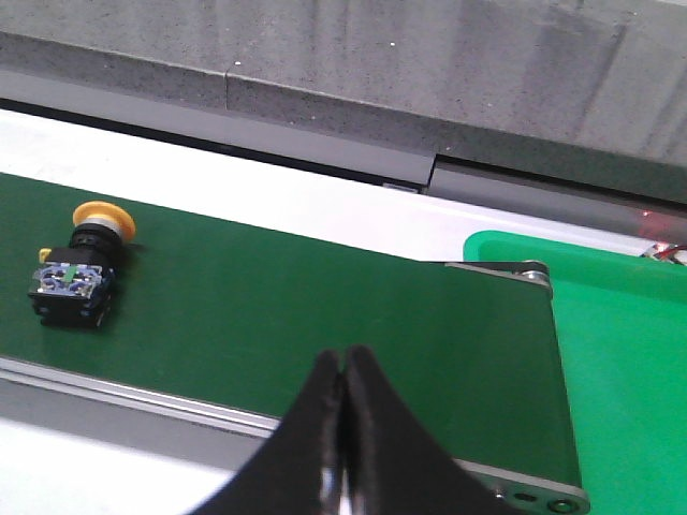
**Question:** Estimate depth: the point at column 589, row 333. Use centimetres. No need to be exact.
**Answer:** 44

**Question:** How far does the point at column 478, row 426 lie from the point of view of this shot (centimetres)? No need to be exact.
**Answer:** 29

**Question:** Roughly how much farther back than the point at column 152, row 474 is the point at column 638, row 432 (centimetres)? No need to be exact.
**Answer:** 6

